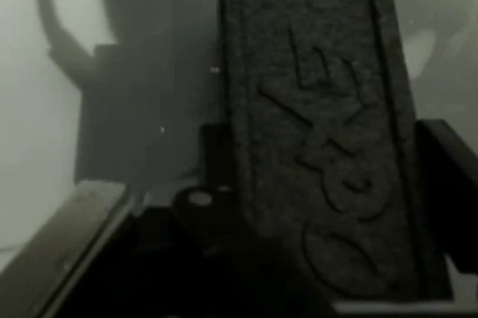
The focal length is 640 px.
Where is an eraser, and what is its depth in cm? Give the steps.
Location: (317, 80)
Endpoints: (233, 149), (414, 113)
Size in pixels = √((414 − 233)² + (149 − 113)²) = 185 px
Real size ≈ 4.4 cm
Depth = focal length × real size / size in pixels = 640 × 4.4 / 185 = 15.2 cm
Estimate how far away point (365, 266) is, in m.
0.138
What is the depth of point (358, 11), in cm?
16.6
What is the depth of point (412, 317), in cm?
9.5
